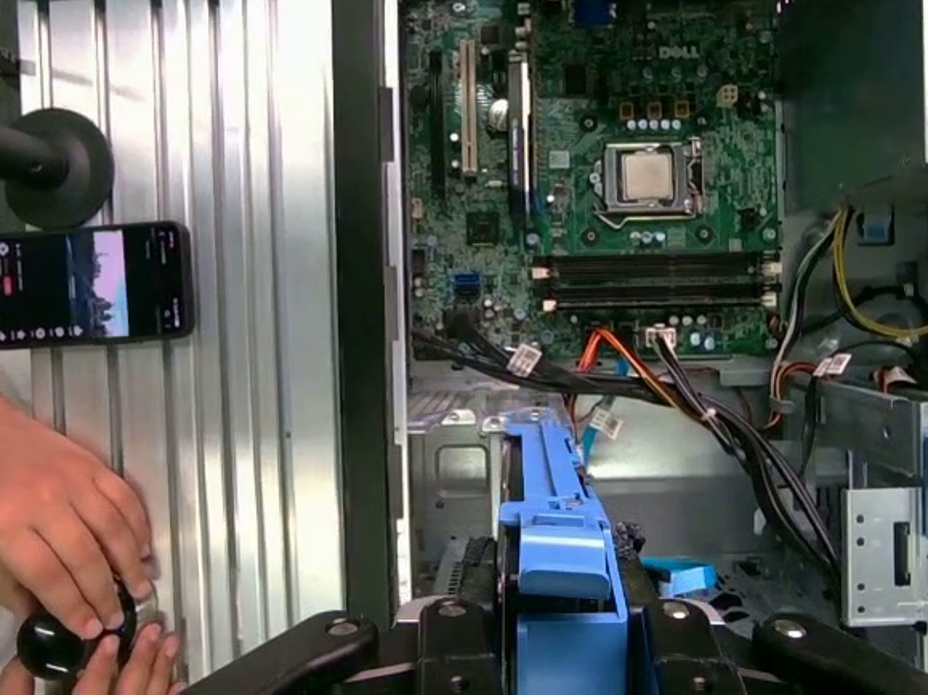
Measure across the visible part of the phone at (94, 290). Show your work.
Actual size ≈ 7.8 cm
Edge pixels: (90, 227), (98, 342)
Size in the image = √((98 - 90)² + (342 - 227)²) = 115 px
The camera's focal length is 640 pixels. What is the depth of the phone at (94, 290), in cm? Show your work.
Depth = focal length × actual size / size in the image = 640 × 7.8 / 115 = 43.4 cm
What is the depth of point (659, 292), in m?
0.412
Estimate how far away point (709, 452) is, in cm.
43.7
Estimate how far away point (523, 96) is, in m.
0.349
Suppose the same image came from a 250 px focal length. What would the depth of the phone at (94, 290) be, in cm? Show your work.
Depth = focal length × actual size / size in the image = 250 × 7.8 / 115 = 17.0 cm
